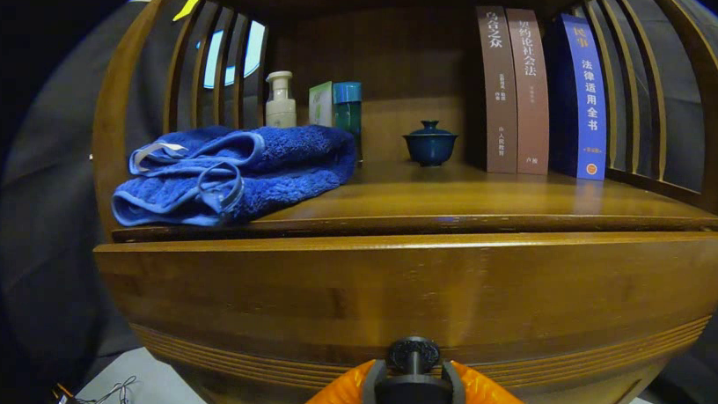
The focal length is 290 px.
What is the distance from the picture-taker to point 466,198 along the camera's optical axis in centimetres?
17.0

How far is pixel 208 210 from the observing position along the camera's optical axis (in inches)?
6.25

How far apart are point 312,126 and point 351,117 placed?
14.2 centimetres

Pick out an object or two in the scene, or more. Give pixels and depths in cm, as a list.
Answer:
- desk [462, 198]: 17.1 cm
- crumpled fluffy blue towel [234, 172]: 14.9 cm

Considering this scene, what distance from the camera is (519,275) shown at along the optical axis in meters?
0.10

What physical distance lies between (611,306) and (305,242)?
0.16m

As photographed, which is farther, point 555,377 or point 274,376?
point 274,376

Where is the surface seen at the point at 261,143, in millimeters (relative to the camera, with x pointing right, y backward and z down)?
(-61, -170, -43)

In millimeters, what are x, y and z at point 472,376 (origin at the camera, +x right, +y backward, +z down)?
(45, -93, 84)

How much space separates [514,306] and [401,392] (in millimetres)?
67

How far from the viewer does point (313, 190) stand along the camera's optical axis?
211 millimetres

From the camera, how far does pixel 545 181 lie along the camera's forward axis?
233 mm

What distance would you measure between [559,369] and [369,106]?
474 mm

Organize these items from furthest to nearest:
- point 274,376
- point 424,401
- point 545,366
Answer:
point 274,376, point 545,366, point 424,401

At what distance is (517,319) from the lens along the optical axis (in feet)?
0.35

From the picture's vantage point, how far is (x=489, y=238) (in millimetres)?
112

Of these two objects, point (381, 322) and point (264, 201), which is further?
point (264, 201)

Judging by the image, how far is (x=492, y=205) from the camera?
149 mm
